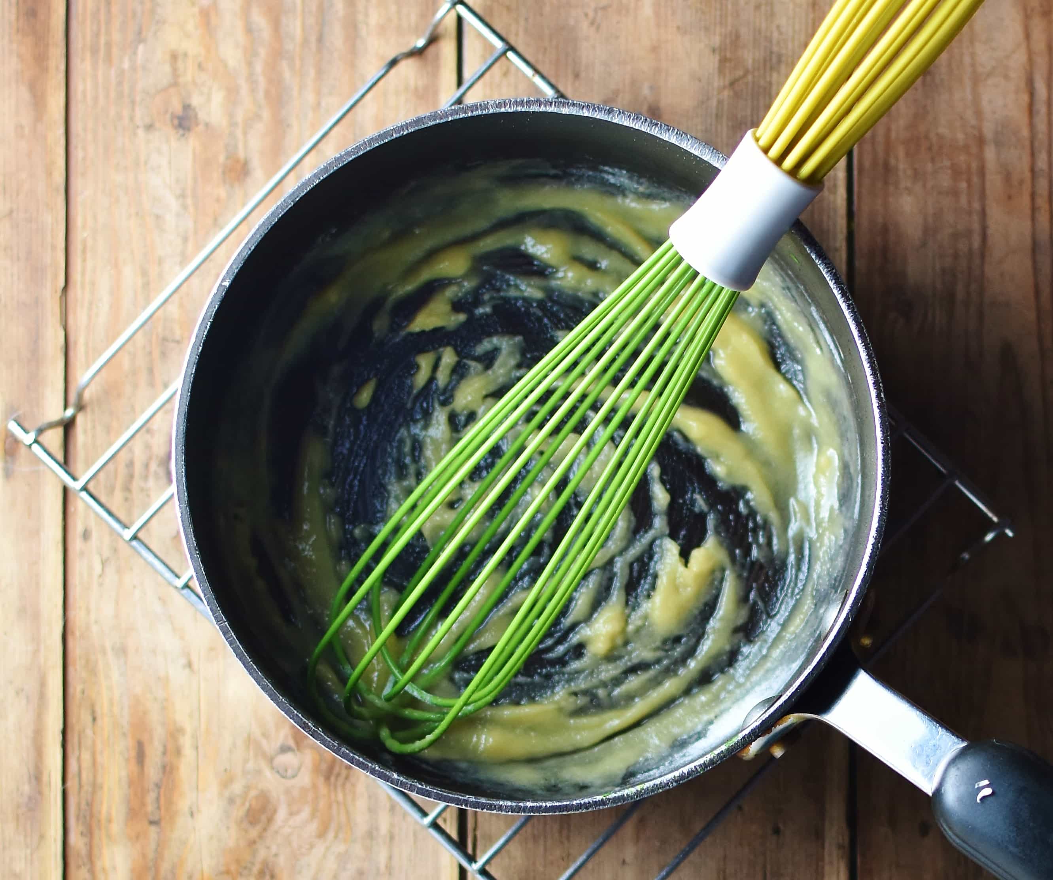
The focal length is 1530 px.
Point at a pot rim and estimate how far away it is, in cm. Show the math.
Location: (526, 803)
Opposite edges: (336, 156), (715, 761)
Span in the image = √((715 - 336)² + (761 - 156)²) = 714 px
Actual span ≈ 17.3 cm
Distance from the camera = focal length × actual span / span in the image = 1530 × 17.3 / 714 = 37.1 cm
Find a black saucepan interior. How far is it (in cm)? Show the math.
Location: (291, 290)
Opposite edges: (222, 284), (864, 584)
Span in the image = √((864 - 222)² + (584 - 284)²) = 709 px
Actual span ≈ 18.6 cm
Distance from the camera = focal length × actual span / span in the image = 1530 × 18.6 / 709 = 40.1 cm
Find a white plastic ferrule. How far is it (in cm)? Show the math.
Location: (740, 218)
Opposite edges: (698, 271), (778, 167)
Span in the image = √((778 - 698)² + (271 - 167)²) = 131 px
Actual span ≈ 2.9 cm
Distance from the camera = focal length × actual span / span in the image = 1530 × 2.9 / 131 = 33.9 cm
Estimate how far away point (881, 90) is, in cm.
30.4
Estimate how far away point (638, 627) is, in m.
0.430
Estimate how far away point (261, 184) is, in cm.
44.5
